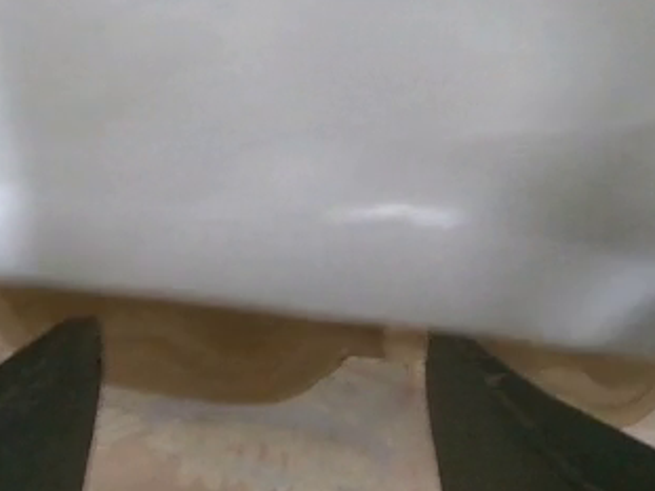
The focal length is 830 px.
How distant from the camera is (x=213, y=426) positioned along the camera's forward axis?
206 millimetres

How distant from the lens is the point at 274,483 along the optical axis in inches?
7.63

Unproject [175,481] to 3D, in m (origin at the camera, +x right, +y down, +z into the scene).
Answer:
(-0.035, 0.054, 0.188)

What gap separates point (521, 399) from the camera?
10.8cm

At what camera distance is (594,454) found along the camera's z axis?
8.9 centimetres

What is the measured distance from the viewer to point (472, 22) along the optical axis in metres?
0.17

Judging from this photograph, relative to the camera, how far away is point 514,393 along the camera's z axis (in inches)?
4.36

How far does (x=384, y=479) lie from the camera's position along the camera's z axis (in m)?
0.20

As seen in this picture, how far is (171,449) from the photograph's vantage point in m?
0.20

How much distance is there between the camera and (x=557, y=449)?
9.0cm
